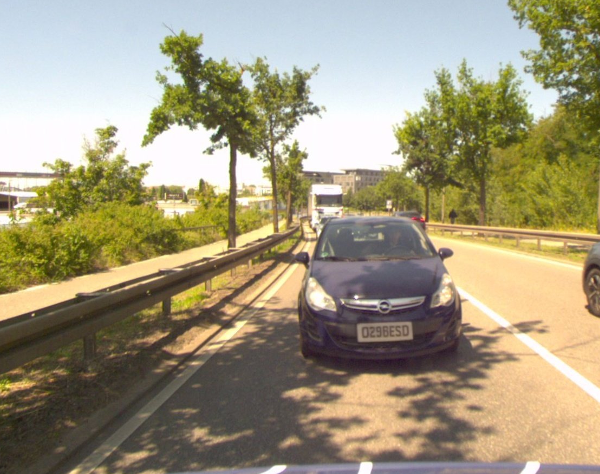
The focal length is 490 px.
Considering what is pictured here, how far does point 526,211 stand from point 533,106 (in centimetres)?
1702

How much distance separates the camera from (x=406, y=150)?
35944mm

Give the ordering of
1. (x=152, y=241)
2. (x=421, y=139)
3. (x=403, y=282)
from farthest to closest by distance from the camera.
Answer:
(x=421, y=139) > (x=152, y=241) > (x=403, y=282)

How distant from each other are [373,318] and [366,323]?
0.10m

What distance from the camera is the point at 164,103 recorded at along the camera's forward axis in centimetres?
1346

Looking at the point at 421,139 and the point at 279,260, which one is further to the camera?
the point at 421,139

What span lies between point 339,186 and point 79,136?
2483 cm

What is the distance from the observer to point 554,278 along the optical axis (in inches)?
420

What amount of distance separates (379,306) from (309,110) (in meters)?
22.6

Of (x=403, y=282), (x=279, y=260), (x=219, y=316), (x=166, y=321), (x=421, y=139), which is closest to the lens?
(x=403, y=282)

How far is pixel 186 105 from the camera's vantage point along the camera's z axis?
13085mm

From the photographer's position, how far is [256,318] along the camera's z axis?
805cm

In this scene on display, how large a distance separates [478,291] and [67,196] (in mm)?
17084

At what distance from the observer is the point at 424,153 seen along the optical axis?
3499 centimetres

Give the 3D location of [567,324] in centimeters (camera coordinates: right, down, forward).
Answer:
(378, 123, 652)

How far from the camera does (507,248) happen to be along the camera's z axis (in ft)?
59.2

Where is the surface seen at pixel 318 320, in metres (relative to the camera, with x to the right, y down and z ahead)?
(0.22, 0.79, 4.74)

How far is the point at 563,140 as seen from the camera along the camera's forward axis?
36.7 metres

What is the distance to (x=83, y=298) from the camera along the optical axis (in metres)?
9.76

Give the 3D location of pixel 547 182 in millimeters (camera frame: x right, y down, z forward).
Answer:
(18401, -3986, 33955)

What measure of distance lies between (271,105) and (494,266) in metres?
15.9

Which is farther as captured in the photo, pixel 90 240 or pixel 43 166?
pixel 43 166

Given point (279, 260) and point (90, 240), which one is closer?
point (90, 240)
